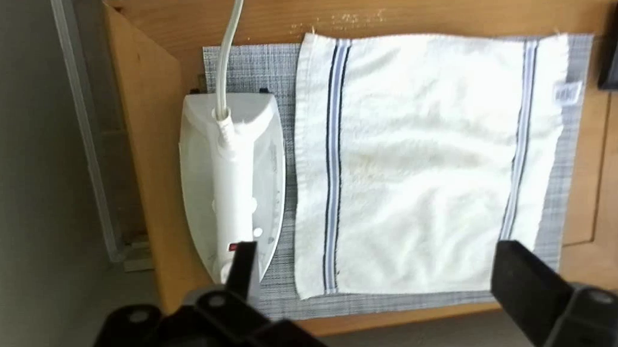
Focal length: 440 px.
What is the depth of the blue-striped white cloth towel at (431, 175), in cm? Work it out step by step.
Actual size ≈ 31.5 cm
Edge pixels: (431, 292), (432, 34)
Size in pixels = √((432 − 431)² + (292 − 34)²) = 258 px
Distance = focal length × actual size / size in pixels = 440 × 31.5 / 258 = 53.7 cm
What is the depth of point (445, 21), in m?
0.478
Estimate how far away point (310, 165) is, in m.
0.502
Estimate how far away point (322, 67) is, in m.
0.473
